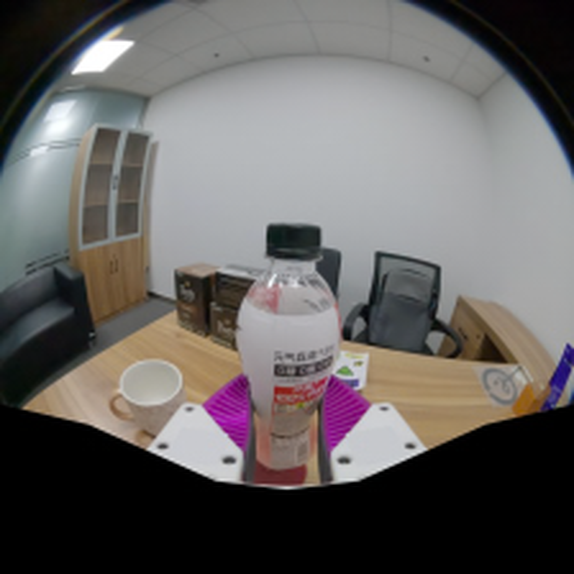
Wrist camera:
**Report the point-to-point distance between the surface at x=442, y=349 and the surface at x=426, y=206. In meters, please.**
0.98

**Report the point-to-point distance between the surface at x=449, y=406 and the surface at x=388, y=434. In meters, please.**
0.41

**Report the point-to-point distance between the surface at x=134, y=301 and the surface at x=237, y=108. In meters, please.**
2.15

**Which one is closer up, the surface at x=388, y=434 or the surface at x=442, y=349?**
surface at x=388, y=434

